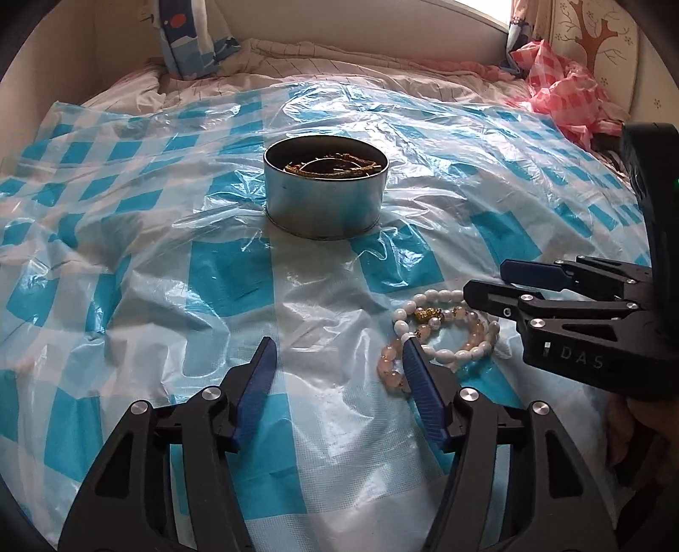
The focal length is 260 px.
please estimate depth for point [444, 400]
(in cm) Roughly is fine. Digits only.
7
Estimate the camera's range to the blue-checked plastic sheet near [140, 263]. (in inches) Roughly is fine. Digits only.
5
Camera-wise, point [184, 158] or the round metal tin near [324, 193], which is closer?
round metal tin near [324, 193]
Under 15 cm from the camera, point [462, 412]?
Yep.
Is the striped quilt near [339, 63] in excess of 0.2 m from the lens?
Yep.
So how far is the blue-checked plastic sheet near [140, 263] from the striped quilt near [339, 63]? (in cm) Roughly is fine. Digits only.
82
